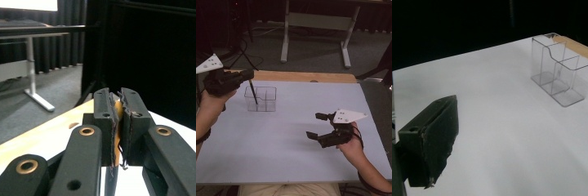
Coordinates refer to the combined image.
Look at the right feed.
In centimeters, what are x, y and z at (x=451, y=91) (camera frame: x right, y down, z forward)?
(-8.8, -1.4, 42.1)

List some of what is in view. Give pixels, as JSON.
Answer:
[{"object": "clear plastic compartment holder", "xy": [563, 71]}]

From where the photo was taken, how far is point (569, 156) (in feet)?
0.845

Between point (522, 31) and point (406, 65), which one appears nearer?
point (406, 65)

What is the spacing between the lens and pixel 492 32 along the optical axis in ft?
4.308

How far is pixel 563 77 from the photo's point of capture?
0.308m

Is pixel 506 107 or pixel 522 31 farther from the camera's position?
pixel 522 31

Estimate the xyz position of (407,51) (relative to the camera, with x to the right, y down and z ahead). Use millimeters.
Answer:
(-536, -302, 1222)

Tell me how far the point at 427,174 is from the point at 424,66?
50.3 centimetres

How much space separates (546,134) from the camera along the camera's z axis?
0.295 meters

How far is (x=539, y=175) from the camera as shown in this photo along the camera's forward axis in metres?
0.243

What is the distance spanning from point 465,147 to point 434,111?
9.10 inches

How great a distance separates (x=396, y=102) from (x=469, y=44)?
3.206 feet

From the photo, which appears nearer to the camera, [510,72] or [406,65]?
[510,72]

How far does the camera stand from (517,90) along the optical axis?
40.0cm

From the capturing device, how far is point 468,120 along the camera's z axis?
343mm

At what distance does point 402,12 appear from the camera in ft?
3.573

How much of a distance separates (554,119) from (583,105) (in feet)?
0.249
